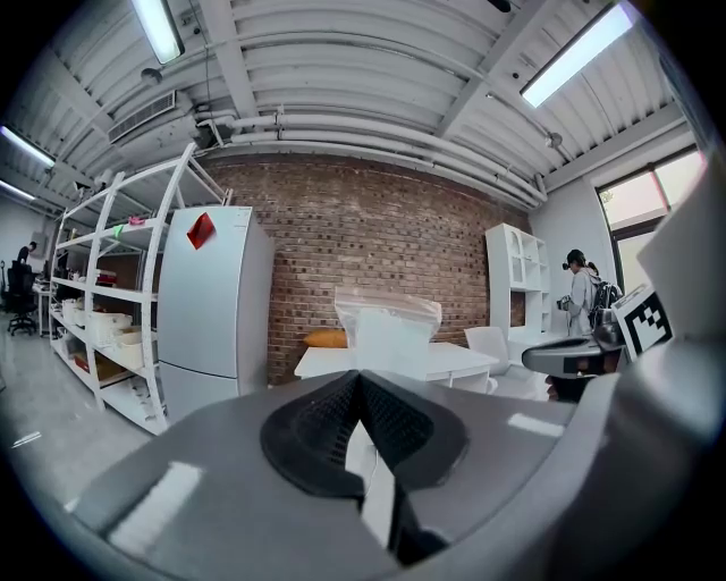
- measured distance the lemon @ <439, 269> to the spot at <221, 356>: No lemon visible
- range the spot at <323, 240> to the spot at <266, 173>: 0.9 m
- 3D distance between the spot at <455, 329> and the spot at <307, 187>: 1.9 m
